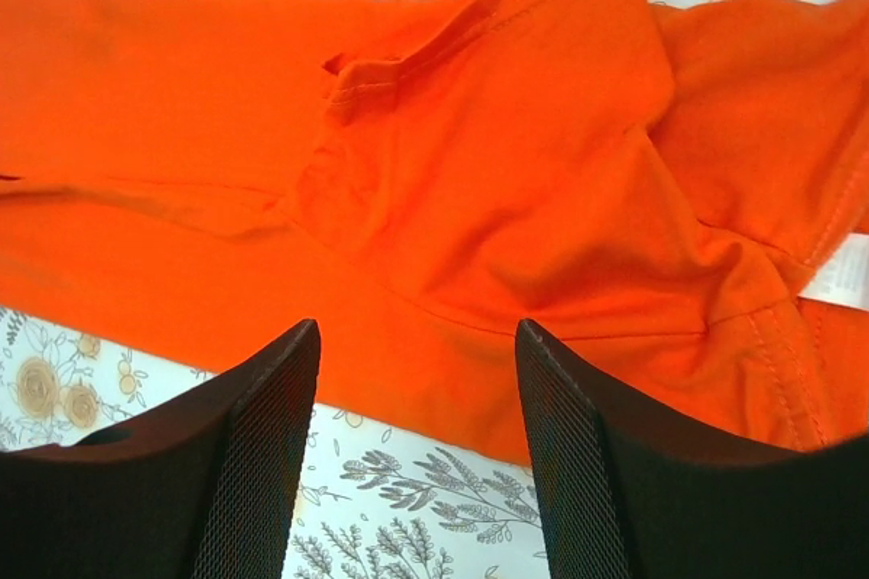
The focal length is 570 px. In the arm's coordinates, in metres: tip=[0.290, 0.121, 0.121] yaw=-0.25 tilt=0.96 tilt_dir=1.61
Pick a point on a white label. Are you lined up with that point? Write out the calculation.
White label: at (850, 280)
Going straight down, the gripper lands at: (504, 311)
Error right in the picture ≈ 0.124 m
Error up in the picture ≈ 0.013 m
Picture right, in the arm's axes = (cos(yaw), sin(yaw)) = (cos(-0.25), sin(-0.25)) = (0.969, -0.247)
Picture up, in the arm's axes = (-sin(yaw), cos(yaw)) = (0.247, 0.969)
Move = error right × picture right + error up × picture up = 0.124 × (0.969, -0.247) + 0.013 × (0.247, 0.969) = (0.123, -0.018) m
New position = tip + move = (0.290, 0.121) + (0.123, -0.018) = (0.413, 0.103) m
Distance to move = √(0.123² + (-0.018)²) = 0.124 m
Lined up (within 0.02 m)? 0.124 ≥ 0.02, so no
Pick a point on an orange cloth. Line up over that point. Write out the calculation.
Orange cloth: at (196, 171)
Going straight down, the gripper lands at: (504, 311)
Error right in the picture ≈ -0.169 m
Error up in the picture ≈ 0.069 m
Picture right, in the arm's axes = (cos(yaw), sin(yaw)) = (cos(-0.25), sin(-0.25)) = (0.969, -0.247)
Picture up, in the arm's axes = (-sin(yaw), cos(yaw)) = (0.247, 0.969)
Move = error right × picture right + error up × picture up = -0.169 × (0.969, -0.247) + 0.069 × (0.247, 0.969) = (-0.147, 0.109) m
New position = tip + move = (0.290, 0.121) + (-0.147, 0.109) = (0.143, 0.230) m
Distance to move = √((-0.147)² + 0.109²) = 0.183 m
Lined up before moving (within 0.02 m)? 0.183 ≥ 0.02, so no
